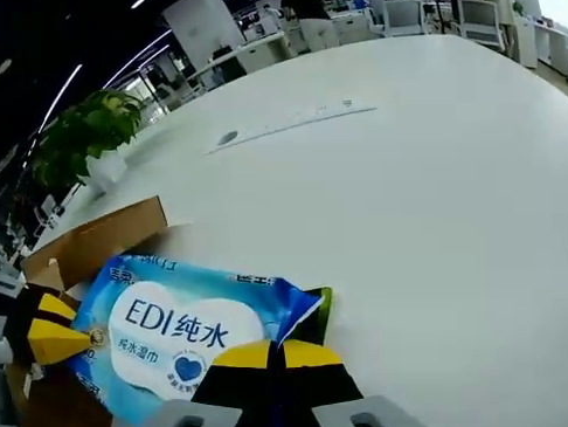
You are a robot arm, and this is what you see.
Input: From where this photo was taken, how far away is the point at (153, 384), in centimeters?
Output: 10.2 centimeters or so.
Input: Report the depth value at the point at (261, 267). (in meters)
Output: Roughly 0.197 meters.
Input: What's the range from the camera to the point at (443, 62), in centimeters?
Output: Its depth is about 36.7 centimeters.
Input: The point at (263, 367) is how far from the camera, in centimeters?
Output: Looks like 7.7 centimeters.
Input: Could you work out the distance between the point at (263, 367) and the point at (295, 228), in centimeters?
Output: Roughly 14.2 centimeters in a straight line.
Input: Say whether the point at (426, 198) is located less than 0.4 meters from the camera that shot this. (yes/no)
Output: yes
